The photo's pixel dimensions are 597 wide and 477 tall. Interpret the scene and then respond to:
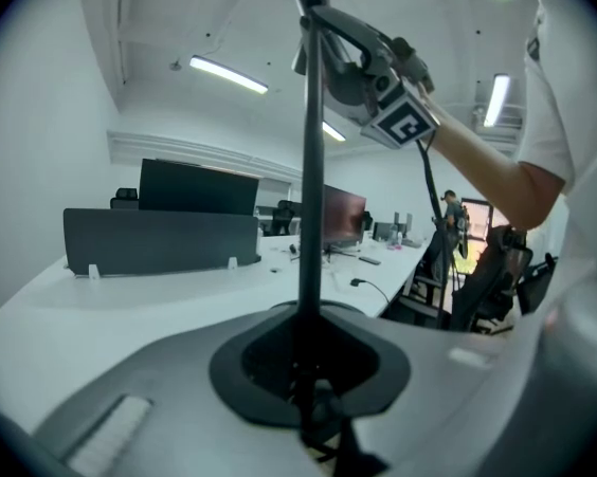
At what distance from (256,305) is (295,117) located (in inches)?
181.36

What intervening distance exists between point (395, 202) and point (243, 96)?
459.2cm

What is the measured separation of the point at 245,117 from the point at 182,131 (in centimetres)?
157.9

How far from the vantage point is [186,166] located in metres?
0.650

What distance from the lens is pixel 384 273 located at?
2.911ft

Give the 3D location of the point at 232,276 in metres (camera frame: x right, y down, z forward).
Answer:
(-0.295, 0.171, 0.676)

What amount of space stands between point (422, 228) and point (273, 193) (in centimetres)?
421.9

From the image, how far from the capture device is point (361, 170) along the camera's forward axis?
4.471 meters

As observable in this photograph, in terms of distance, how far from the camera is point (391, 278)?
806 millimetres

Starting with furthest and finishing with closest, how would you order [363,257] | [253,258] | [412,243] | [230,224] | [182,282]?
[412,243], [363,257], [253,258], [230,224], [182,282]

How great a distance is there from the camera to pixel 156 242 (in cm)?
51.5

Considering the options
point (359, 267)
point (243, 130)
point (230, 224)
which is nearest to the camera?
point (230, 224)

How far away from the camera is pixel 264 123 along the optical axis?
12.226 feet

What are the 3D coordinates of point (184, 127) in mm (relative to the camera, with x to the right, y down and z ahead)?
(-2516, -2418, 2632)

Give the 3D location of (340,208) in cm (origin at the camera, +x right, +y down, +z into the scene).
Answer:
(28.7, -20.3, 106.0)

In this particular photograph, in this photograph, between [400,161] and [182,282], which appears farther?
[400,161]

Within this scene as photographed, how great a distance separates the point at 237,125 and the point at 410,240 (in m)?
4.550

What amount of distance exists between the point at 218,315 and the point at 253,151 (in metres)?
4.340

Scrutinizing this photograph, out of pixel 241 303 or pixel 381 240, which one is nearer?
pixel 241 303

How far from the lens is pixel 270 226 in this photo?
3.726 metres

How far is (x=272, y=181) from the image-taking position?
459.9cm

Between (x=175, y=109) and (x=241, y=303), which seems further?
(x=175, y=109)

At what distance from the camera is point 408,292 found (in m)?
1.510
